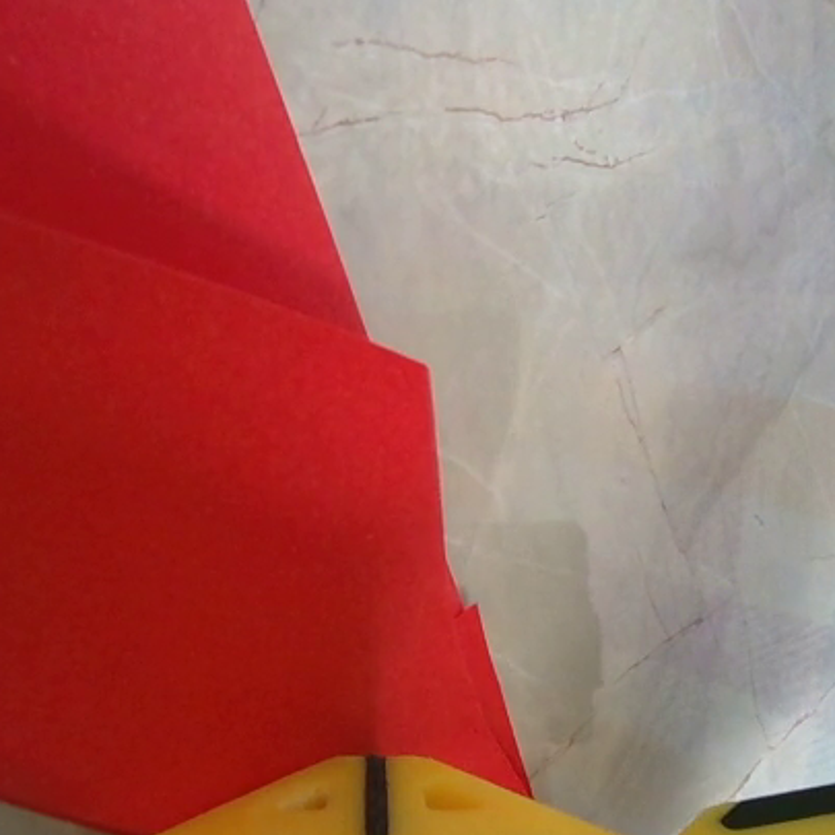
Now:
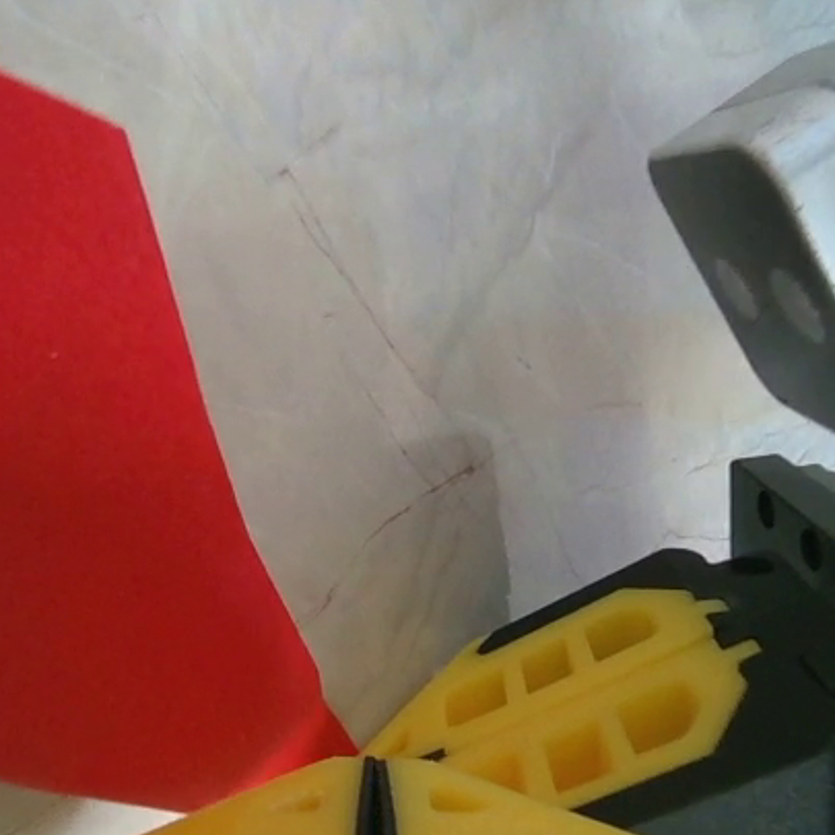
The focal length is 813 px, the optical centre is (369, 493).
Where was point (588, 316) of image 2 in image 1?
[817, 475]
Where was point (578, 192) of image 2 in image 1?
[832, 358]
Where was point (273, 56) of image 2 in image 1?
[629, 245]
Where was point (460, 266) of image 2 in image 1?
[729, 432]
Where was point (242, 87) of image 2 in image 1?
[601, 275]
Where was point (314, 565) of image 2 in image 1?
[567, 710]
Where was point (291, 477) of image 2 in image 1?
[567, 629]
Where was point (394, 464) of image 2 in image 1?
[644, 617]
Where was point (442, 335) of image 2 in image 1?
[703, 496]
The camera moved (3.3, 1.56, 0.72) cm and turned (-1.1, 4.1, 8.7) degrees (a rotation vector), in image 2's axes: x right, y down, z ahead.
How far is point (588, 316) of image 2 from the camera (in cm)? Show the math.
Same point in image 1: (817, 475)
Lens distortion: small
Corrected for the turn = (817, 475) rotated by (1.1, -4.1, -8.7) degrees = (736, 399)
Shift in x = 736 − 588 = 148 px
Pixels from centre = 736 − 369 = 367 px
Depth = (focal length × move right − pixels from centre × move ahead) / shift = (813 × 3.3 − 367 × 0.72) / 148 = (2682.9 − 264.24) / 148 = 2418.66 / 148 = 16.3 cm
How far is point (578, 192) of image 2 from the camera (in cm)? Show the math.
Same point in image 1: (832, 358)
Lens distortion: small
Corrected for the turn = (832, 358) rotated by (1.1, -4.1, -8.7) degrees = (734, 285)
Shift in x = 734 − 578 = 156 px
Pixels from centre = 734 − 369 = 365 px
Depth = (focal length × move right − pixels from centre × move ahead) / shift = (813 × 3.3 − 365 × 0.72) / 156 = (2682.9 − 262.8) / 156 = 2420.1 / 156 = 15.5 cm
